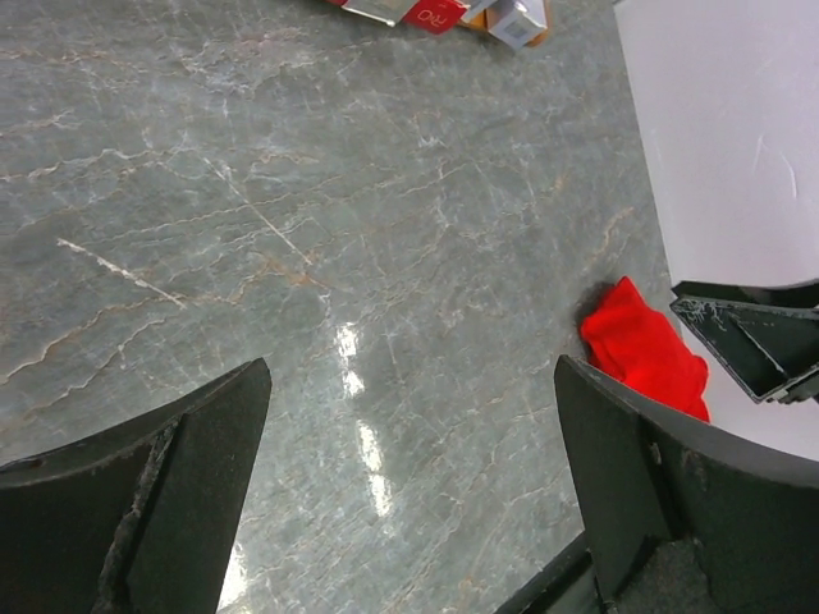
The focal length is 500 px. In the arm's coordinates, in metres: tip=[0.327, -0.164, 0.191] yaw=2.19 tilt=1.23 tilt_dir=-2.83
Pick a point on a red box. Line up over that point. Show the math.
Red box: at (430, 19)
Going straight down, the gripper lands at: (210, 400)
Offset right in the picture ≈ 0.125 m
Offset up in the picture ≈ 0.296 m
Picture right, in the arm's axes = (cos(yaw), sin(yaw)) = (cos(2.19), sin(2.19)) = (-0.580, 0.814)
Picture up, in the arm's axes = (-sin(yaw), cos(yaw)) = (-0.814, -0.580)
Move = offset right × picture right + offset up × picture up = 0.125 × (-0.580, 0.814) + 0.296 × (-0.814, -0.580) = (-0.313, -0.070) m
Target = tip + move = (0.327, -0.164) + (-0.313, -0.070) = (0.014, -0.234) m
Length of the move = √((-0.313)² + (-0.070)²) = 0.321 m
Lined up before moving (within 0.02 m)? 0.321 ≥ 0.02, so no
